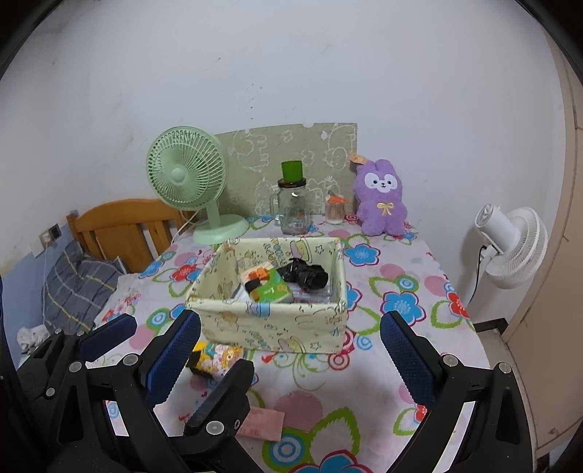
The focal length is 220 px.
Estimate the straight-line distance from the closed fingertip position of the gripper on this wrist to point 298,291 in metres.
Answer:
0.21

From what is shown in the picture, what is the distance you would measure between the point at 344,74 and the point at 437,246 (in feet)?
2.13

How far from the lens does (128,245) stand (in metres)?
0.84

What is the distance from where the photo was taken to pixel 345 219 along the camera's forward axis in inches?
25.41

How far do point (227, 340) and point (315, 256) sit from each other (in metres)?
0.19

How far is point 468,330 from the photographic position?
0.842 ft

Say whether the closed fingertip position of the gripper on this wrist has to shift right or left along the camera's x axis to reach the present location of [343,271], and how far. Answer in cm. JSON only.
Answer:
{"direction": "right", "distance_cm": 6.5}

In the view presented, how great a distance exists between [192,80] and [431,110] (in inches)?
29.02

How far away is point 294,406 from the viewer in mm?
216

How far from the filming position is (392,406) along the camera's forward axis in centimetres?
19.4

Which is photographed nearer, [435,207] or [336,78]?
[336,78]

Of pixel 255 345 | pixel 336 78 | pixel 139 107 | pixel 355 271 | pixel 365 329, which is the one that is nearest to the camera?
pixel 255 345

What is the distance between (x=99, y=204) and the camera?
2.557 feet

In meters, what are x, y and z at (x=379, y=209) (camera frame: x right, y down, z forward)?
(0.224, -0.100, 0.521)

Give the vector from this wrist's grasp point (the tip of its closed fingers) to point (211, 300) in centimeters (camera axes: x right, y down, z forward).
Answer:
(-9.1, 2.3, 11.6)

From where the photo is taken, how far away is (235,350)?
10.56 inches

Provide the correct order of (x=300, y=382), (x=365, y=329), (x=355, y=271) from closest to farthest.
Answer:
(x=300, y=382) → (x=365, y=329) → (x=355, y=271)

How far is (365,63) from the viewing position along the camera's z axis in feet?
1.44

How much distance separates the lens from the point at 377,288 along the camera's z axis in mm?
378

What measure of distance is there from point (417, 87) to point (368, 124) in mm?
208

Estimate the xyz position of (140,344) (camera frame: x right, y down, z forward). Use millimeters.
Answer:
(-254, 162, 297)

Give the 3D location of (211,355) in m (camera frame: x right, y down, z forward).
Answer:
(-0.104, 0.140, 0.260)

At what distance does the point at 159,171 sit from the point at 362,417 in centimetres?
59.4

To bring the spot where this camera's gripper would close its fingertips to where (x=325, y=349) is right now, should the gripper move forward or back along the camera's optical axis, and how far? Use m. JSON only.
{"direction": "forward", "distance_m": 0.137}

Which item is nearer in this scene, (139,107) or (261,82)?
(261,82)

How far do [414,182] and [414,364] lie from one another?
2.213ft
